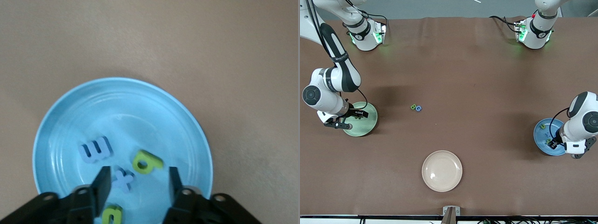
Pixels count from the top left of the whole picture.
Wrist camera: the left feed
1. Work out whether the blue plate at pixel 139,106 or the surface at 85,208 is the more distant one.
That's the blue plate at pixel 139,106.
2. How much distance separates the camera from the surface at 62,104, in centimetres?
About 19.6 centimetres from the camera.
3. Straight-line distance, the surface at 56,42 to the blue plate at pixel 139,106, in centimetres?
12.7 centimetres
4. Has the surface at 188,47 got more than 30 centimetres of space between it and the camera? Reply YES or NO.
NO.
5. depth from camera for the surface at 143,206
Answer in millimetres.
Its depth is about 213 millimetres.
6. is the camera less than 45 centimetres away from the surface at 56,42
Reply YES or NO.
YES.
